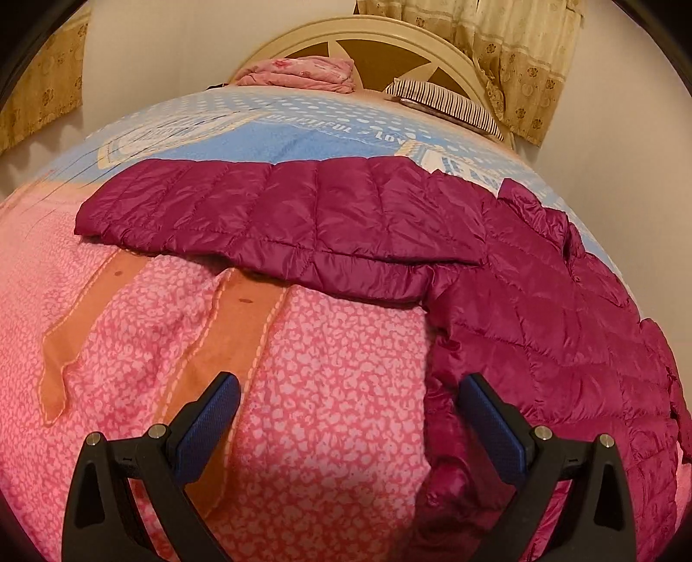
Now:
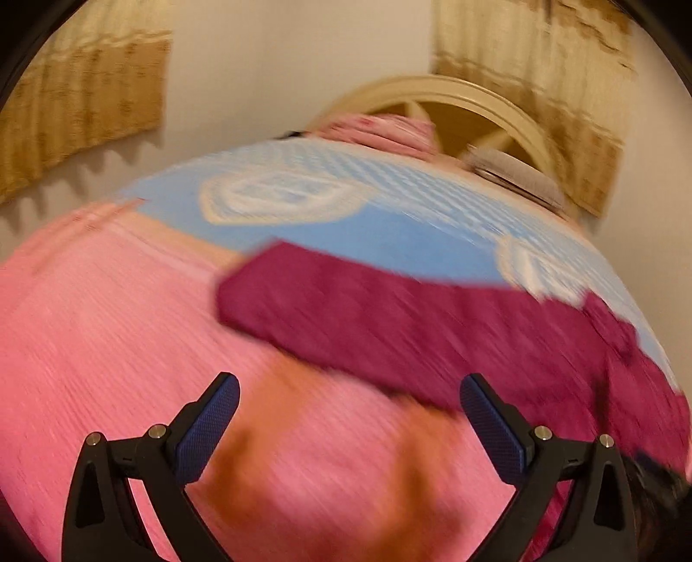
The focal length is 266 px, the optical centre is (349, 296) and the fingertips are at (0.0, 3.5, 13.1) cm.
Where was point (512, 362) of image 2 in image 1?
[379, 223]
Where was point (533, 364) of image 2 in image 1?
[415, 227]
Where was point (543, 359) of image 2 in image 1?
[434, 224]
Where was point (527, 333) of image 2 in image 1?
[408, 195]
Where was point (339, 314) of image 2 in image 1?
[176, 202]
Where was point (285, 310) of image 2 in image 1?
[128, 210]
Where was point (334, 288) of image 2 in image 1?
[181, 183]
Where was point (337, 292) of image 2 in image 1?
[182, 186]
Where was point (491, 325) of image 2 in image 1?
[354, 189]
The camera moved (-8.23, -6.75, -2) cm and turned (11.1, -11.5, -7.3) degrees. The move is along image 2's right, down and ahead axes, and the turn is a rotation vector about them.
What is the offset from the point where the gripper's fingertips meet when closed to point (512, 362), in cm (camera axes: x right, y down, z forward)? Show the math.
In image 1: (379, 223)
Lens distortion: too large to triangulate
Depth ≈ 19.0 cm
Right of the camera ≈ 13.8 cm
Down from the camera ≈ 5.6 cm
From the fingertips = (right, down, depth) - fingertips = (13.8, 5.6, 19.0) - (0.0, 3.5, 13.1) = (13.8, 2.1, 5.9) cm
Between the fingers? no
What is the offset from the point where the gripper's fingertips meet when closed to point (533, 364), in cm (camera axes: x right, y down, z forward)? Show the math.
In image 1: (415, 227)
Lens distortion: too large to triangulate
Depth ≈ 18.7 cm
Right of the camera ≈ 16.2 cm
Down from the camera ≈ 6.0 cm
From the fingertips = (right, down, depth) - fingertips = (16.2, 6.0, 18.7) - (0.0, 3.5, 13.1) = (16.2, 2.5, 5.6) cm
Between the fingers? no
